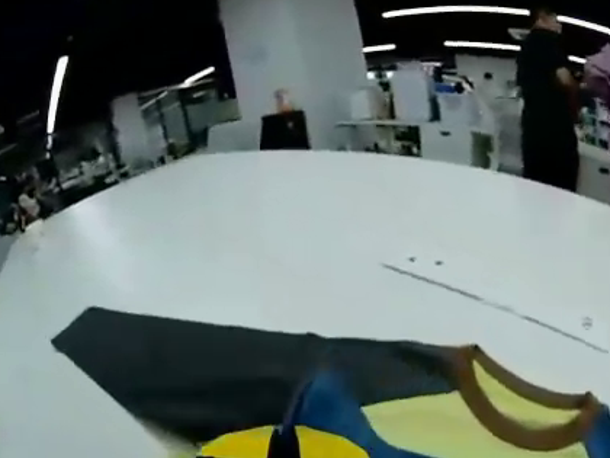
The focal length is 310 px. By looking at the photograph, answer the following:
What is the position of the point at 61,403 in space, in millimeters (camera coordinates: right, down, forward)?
(-240, 161, 196)

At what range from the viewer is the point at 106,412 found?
0.191 meters

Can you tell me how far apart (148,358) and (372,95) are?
2.499m

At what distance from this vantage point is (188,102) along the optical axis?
4.821 metres

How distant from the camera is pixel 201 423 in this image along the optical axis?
0.178 metres

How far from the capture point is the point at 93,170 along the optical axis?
13.399ft

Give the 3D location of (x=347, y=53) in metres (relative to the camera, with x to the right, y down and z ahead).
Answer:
(0.478, -1.871, 2.860)

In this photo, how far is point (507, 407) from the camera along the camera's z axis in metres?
0.158

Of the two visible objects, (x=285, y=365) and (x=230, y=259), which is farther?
(x=230, y=259)

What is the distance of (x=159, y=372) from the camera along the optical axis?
0.765 feet

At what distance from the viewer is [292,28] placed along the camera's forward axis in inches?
93.96

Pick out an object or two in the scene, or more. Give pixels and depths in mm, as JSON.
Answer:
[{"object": "broad white table", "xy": [276, 231], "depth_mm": 492}, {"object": "tall white pillar", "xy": [289, 55], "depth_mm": 2518}]

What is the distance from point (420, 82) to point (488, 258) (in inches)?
82.34

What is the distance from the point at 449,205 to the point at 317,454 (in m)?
0.531

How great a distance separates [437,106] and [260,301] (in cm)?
231.1

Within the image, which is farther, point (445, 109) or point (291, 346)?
point (445, 109)

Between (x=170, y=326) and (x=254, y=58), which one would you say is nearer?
(x=170, y=326)

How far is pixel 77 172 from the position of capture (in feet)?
12.858
